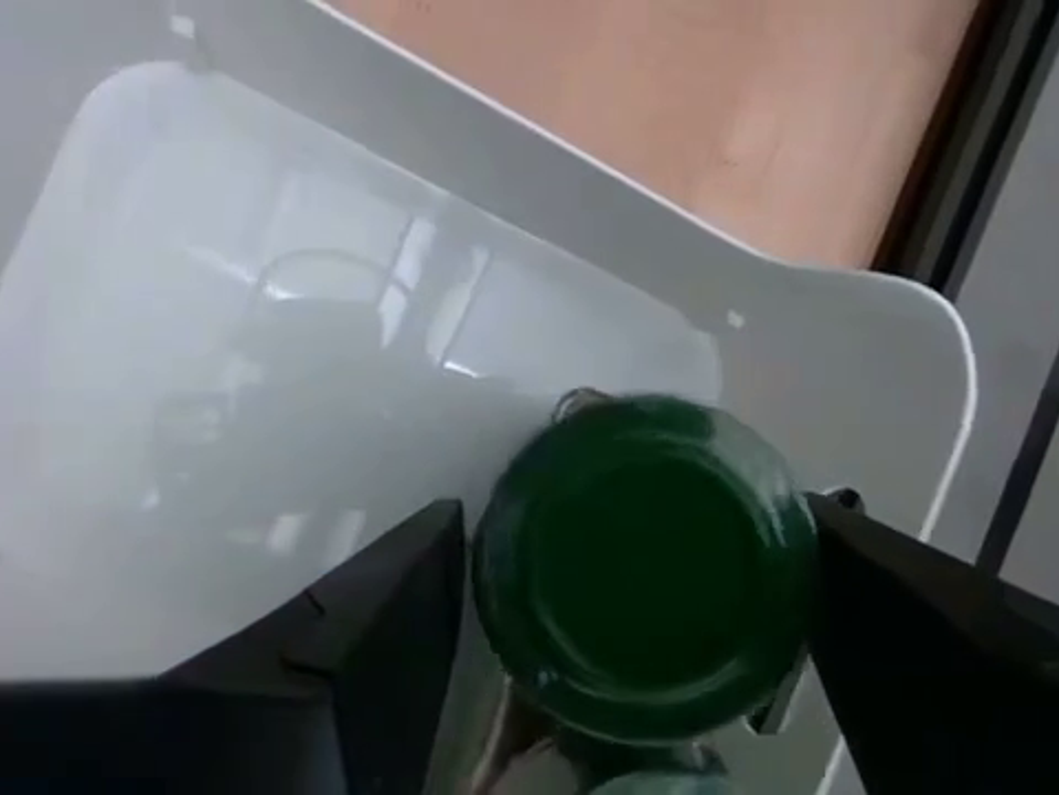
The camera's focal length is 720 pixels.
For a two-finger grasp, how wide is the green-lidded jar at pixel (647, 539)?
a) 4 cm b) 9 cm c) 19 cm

a

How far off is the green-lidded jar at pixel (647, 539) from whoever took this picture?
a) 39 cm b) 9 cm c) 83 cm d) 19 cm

b

